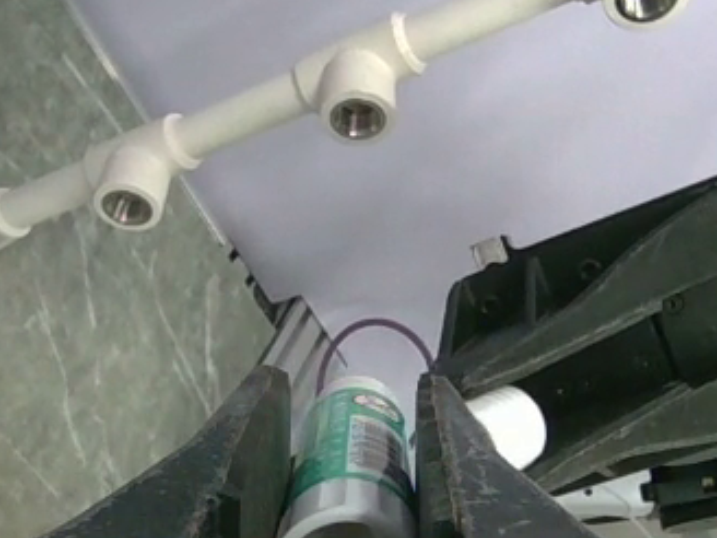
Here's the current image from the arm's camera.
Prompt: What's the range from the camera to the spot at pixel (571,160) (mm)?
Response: 825 mm

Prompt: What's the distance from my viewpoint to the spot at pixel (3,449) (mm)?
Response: 600 mm

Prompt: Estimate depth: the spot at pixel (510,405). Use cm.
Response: 21 cm

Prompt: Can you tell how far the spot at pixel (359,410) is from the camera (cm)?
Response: 15 cm

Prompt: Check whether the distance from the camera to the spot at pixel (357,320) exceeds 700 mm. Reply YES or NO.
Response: YES

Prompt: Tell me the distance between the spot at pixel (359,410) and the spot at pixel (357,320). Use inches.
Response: 32 in

